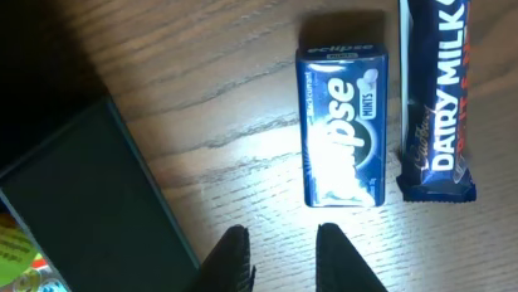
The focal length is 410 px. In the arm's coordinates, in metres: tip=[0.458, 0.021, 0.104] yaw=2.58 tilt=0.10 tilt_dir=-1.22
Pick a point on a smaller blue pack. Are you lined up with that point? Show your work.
Smaller blue pack: pixel (341, 71)
Spot straight below the gripper: (295, 109)
Offset right in the picture ≈ 0.018 m
Offset up in the picture ≈ 0.020 m
Picture right, in the arm's axes = (cos(yaw), sin(yaw)) = (cos(2.58), sin(2.58)) = (-0.846, 0.533)
Picture up, in the arm's axes = (-sin(yaw), cos(yaw)) = (-0.533, -0.846)
Move = offset right × picture right + offset up × picture up = 0.018 × (-0.846, 0.533) + 0.020 × (-0.533, -0.846) = (-0.026, -0.007) m
New position = tip + move = (0.458, 0.021) + (-0.026, -0.007) = (0.432, 0.014) m
Distance to move = √((-0.026)² + (-0.007)²) = 0.027 m
Lined up (within 0.02 m)? 0.027 ≥ 0.02, so no
